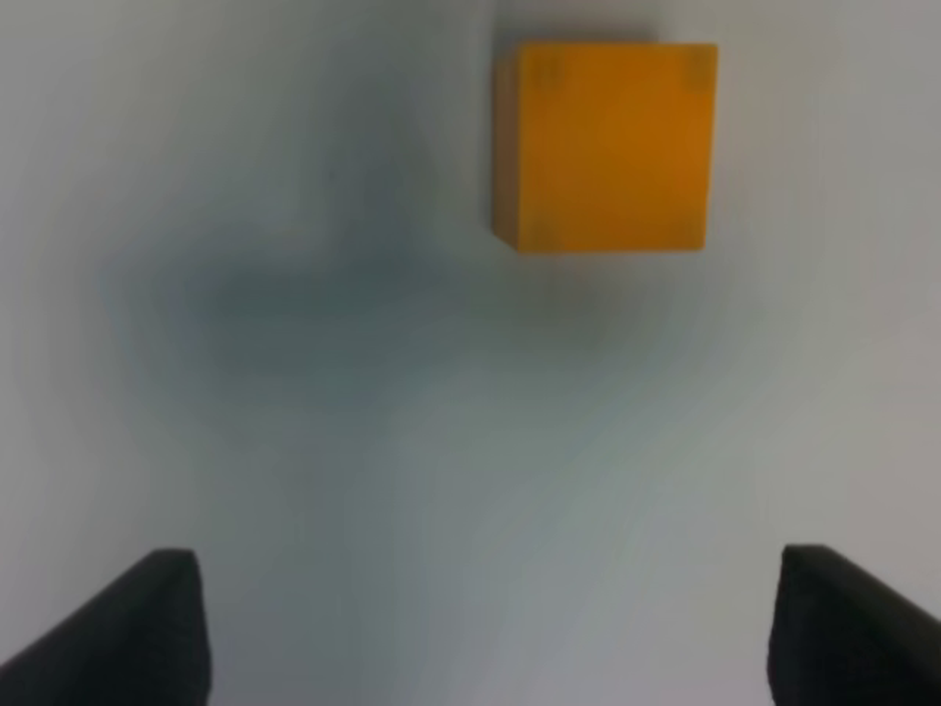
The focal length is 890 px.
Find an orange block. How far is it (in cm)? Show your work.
Location: (603, 125)
Edges: (605, 44), (605, 250)
Span in the image = 250 − 44 = 206 px
Physical span ≈ 4.1 cm
Depth = focal length × physical span / span in the image = 890 × 4.1 / 206 = 17.7 cm
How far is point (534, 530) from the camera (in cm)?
24.8
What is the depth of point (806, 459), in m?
0.256
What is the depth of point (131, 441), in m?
0.230
